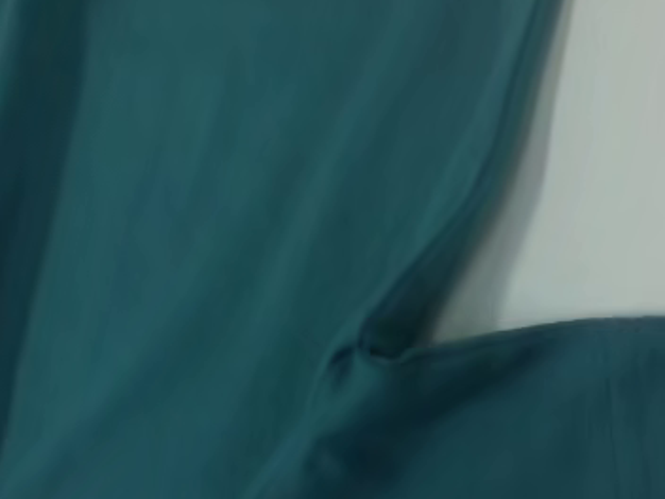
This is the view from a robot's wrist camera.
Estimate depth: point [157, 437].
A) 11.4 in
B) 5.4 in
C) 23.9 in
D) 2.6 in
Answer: A) 11.4 in
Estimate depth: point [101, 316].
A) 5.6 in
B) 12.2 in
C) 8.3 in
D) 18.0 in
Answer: B) 12.2 in
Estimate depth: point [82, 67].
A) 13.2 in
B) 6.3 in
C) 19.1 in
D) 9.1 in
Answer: A) 13.2 in
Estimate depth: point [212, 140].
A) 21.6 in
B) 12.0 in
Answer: B) 12.0 in
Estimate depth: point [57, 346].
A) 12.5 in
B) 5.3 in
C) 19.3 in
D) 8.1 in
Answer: A) 12.5 in
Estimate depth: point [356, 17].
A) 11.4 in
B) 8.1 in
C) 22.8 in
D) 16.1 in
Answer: A) 11.4 in
